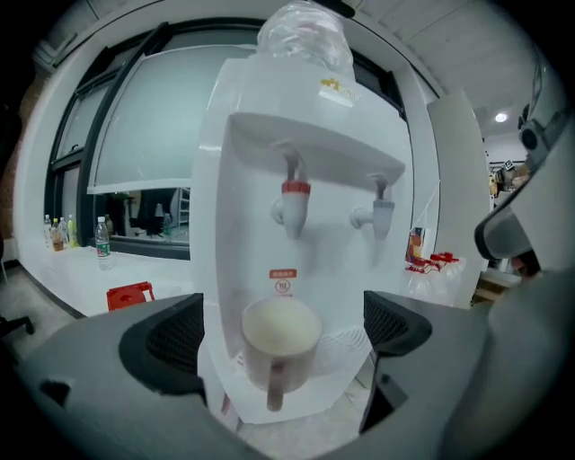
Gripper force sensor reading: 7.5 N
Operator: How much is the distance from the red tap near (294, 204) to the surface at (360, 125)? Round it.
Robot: 13 centimetres
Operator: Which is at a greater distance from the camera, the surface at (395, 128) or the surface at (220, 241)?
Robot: the surface at (395, 128)
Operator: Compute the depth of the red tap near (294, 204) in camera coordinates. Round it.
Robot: 11 centimetres
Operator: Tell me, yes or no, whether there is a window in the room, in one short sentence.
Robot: Yes, there is a window with a dark frame.
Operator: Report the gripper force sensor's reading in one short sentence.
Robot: The gripper force sensor reads 7.5 N.
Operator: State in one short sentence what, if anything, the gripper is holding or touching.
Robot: The gripper doesn't appear to be holding anything; its jaws are open on either side of a mug.
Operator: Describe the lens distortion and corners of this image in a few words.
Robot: Fisheye view with dark corners.
